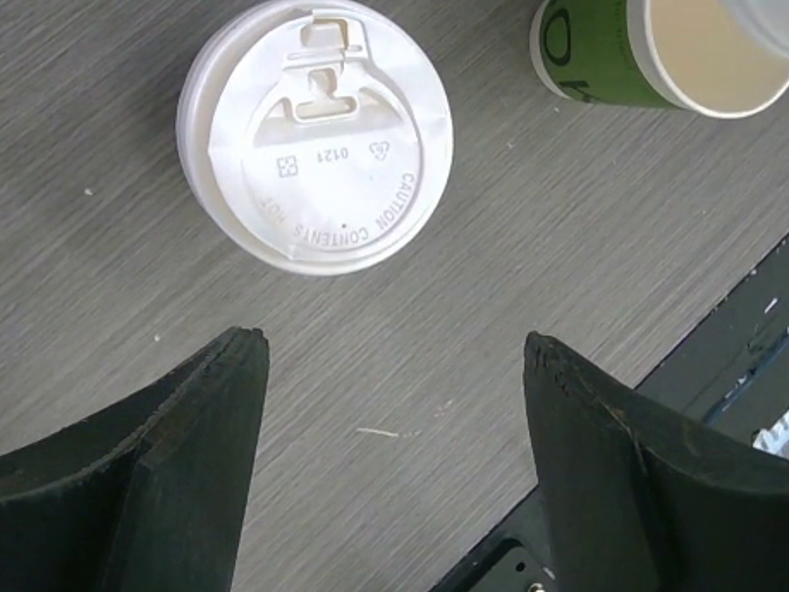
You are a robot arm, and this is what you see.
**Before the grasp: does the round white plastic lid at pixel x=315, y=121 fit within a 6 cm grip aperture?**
No

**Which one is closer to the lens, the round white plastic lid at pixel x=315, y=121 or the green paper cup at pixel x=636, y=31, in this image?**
The round white plastic lid is in front.

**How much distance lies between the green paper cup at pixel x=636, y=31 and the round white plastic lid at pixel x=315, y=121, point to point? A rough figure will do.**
About 14 cm, straight-line.

